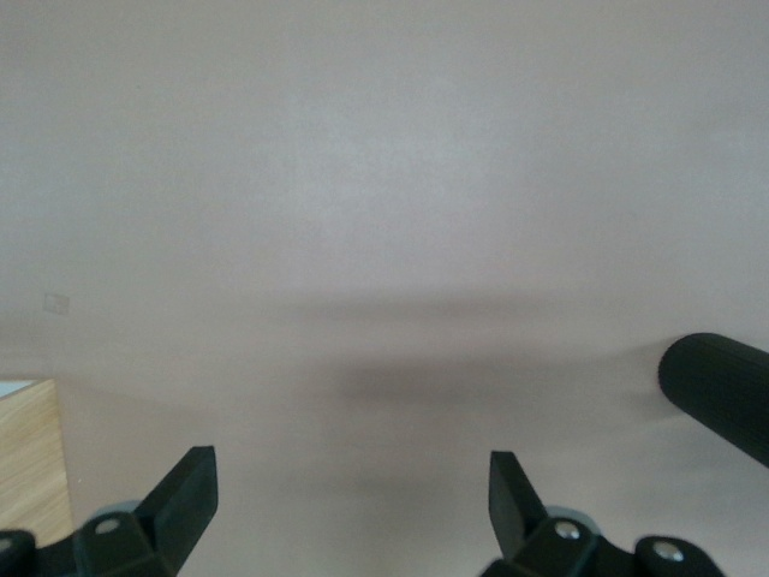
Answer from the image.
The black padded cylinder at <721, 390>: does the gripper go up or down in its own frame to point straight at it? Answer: It's down.
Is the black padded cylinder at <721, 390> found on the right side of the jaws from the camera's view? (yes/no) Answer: Yes
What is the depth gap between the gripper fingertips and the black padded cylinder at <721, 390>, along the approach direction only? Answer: 0.256 m in the pointing direction.
